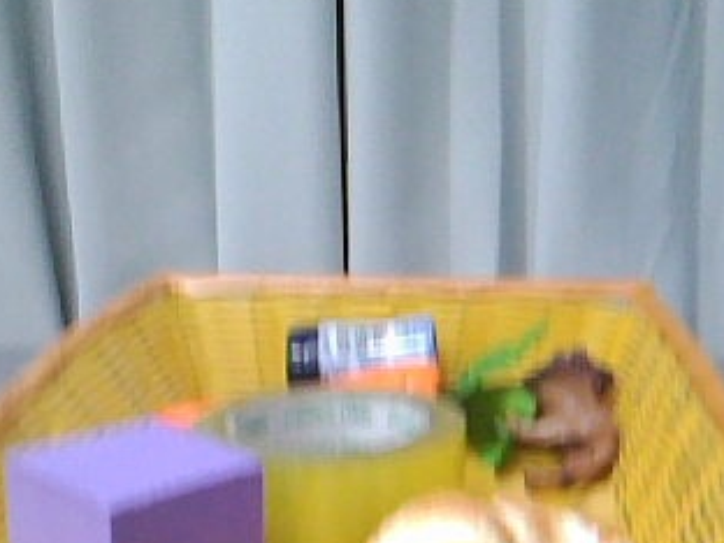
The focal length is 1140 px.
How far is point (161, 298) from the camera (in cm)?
62.4
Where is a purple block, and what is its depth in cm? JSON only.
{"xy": [149, 497], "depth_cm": 33.9}
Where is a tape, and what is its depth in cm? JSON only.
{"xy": [388, 446], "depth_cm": 44.3}
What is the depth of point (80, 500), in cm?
34.2
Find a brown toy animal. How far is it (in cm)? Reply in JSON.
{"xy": [574, 388], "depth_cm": 55.9}
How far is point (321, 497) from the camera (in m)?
0.404
